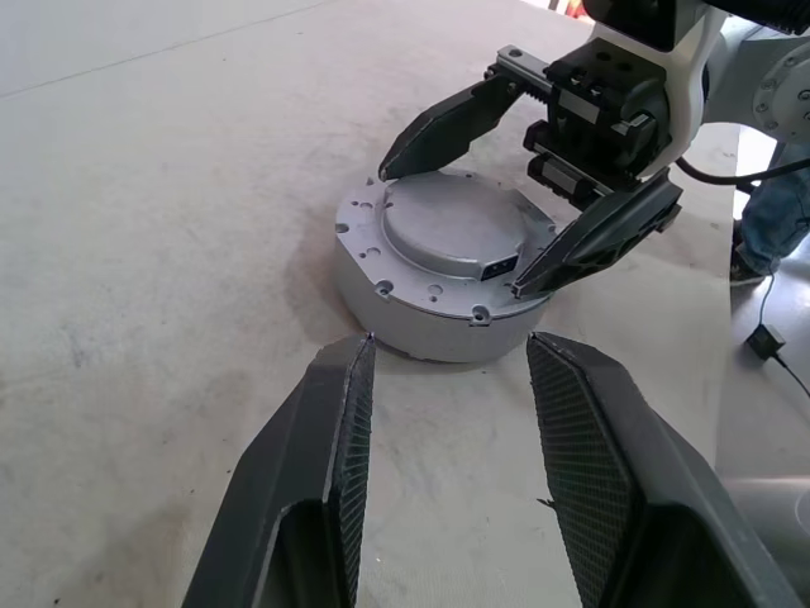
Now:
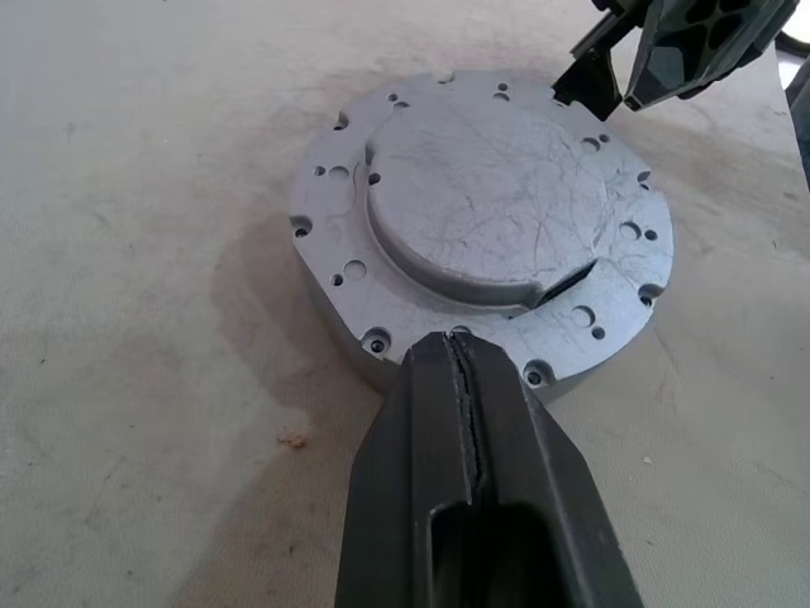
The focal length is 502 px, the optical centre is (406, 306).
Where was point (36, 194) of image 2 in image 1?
[146, 214]
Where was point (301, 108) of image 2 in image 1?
[328, 151]
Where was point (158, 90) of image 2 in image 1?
[224, 137]
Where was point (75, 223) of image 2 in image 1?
[173, 235]
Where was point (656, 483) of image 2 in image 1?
hidden
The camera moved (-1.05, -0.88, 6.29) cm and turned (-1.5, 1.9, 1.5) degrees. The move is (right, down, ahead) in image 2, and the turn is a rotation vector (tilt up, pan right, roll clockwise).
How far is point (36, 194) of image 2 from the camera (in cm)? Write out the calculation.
In image 1: (146, 214)
Lens distortion: small
Without the rotation = (146, 214) rotated by (1.5, -1.9, -1.5) degrees = (121, 206)
Shift in x = 121 - 36 = 85 px
Pixels from centre = 121 - 406 = -285 px
Depth = (focal length · move right - pixels from centre · move ahead) / shift = (502 · (-1.05) - (-285) · 6.29) / 85 = (-527.1 - (-1792.65)) / 85 = 1265.55 / 85 = 14.9 cm
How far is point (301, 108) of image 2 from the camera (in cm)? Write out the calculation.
In image 1: (328, 151)
Lens distortion: small
Without the rotation = (328, 151) rotated by (1.5, -1.9, -1.5) degrees = (306, 138)
Shift in y = 138 - 108 = 30 px
Pixels from centre = 138 - 306 = -168 px
Depth = (focal length · move down - pixels from centre · move ahead) / shift = (502 · (-0.88) - (-168) · 6.29) / 30 = (-441.76 - (-1056.72)) / 30 = 614.96 / 30 = 20.5 cm
